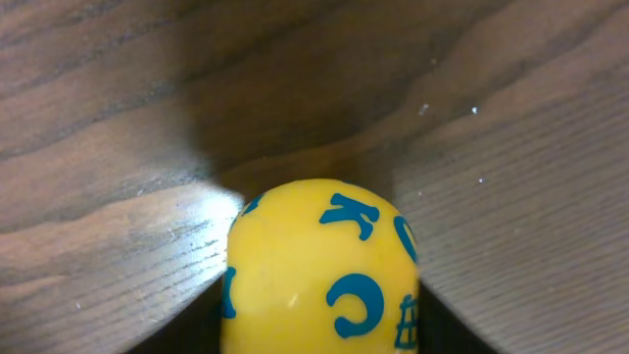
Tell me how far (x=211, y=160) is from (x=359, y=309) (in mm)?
71

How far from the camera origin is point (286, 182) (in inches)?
4.64

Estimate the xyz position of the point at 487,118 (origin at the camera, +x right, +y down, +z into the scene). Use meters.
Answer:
(0.061, -0.021, 0.116)

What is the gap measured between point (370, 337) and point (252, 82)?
0.261ft

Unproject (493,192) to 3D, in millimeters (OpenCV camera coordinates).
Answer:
(69, 6, 127)

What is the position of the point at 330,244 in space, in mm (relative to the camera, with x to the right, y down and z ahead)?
(3, 14, 71)

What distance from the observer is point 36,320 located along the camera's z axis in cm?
13.0

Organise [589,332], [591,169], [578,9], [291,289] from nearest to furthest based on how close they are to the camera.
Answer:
[291,289] < [578,9] < [591,169] < [589,332]

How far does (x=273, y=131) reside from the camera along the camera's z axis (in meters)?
0.111

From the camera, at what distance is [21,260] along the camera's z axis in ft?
0.394

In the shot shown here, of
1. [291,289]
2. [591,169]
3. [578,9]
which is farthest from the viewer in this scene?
[591,169]

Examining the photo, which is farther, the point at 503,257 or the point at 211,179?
the point at 503,257

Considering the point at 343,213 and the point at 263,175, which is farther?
the point at 263,175

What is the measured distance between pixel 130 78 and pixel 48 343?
0.115 meters

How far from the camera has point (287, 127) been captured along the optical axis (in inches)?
4.37

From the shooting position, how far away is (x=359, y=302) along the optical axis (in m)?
0.068

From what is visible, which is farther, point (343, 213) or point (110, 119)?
point (110, 119)

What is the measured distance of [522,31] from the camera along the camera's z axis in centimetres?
10.6

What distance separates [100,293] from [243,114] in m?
0.091

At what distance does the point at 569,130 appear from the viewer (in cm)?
12.0

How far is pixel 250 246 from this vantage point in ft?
0.247

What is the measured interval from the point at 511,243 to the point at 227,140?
120mm

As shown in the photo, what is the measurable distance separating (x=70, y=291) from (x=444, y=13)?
0.545ft
